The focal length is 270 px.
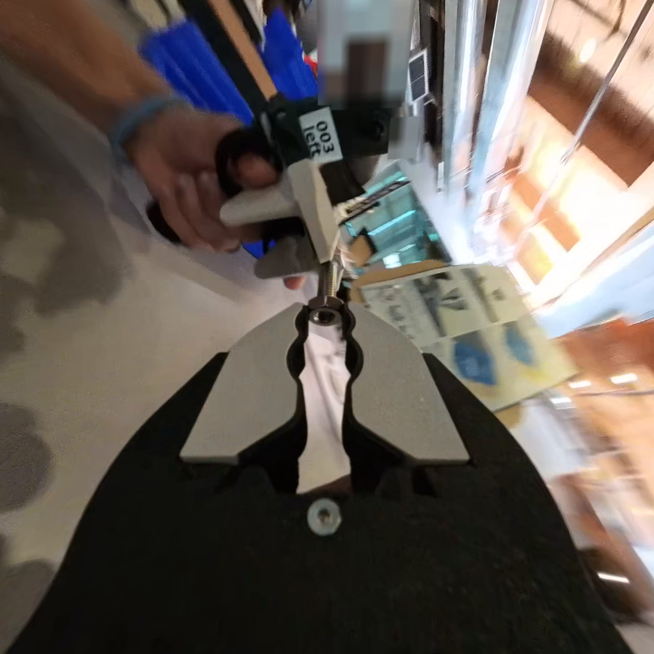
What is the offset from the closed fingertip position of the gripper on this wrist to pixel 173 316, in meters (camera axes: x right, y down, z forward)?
(-0.133, 0.000, 0.095)

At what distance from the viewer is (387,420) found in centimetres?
7.1

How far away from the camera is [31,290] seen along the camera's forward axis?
150mm

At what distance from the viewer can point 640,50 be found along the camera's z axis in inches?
85.76

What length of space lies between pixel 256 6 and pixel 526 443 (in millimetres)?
6323

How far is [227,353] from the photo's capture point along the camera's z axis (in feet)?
0.309

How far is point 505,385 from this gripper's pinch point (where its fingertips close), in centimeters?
47.6

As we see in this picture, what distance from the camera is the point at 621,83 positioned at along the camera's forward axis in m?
2.398

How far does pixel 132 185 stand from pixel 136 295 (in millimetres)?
130

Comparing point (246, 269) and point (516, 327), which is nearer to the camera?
point (246, 269)

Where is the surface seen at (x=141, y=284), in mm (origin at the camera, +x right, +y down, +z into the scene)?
(-150, -35, 222)

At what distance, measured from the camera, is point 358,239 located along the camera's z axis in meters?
3.075

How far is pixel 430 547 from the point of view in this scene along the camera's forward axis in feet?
0.149

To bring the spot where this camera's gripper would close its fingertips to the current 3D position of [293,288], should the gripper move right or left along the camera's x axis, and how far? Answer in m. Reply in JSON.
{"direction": "left", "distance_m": 0.023}

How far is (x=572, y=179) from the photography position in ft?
10.729

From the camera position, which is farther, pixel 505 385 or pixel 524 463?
pixel 505 385

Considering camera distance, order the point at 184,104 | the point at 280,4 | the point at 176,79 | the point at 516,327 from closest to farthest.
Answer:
the point at 184,104 < the point at 176,79 < the point at 516,327 < the point at 280,4

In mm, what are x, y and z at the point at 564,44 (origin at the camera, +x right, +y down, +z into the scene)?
(2332, -2773, 2690)

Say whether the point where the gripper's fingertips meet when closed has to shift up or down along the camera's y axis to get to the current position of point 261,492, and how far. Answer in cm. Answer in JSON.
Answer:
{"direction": "down", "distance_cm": 4.3}

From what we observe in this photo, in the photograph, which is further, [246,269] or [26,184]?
[246,269]

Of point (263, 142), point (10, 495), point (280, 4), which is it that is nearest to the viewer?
point (10, 495)

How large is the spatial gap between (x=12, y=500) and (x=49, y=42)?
25.4cm

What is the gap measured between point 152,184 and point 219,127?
0.216 ft

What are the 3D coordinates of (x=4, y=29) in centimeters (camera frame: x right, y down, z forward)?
(-18.7, -17.3, 16.0)

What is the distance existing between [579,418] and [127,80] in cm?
611.1

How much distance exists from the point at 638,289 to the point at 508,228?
125.51 inches

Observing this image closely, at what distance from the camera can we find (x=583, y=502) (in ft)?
14.554
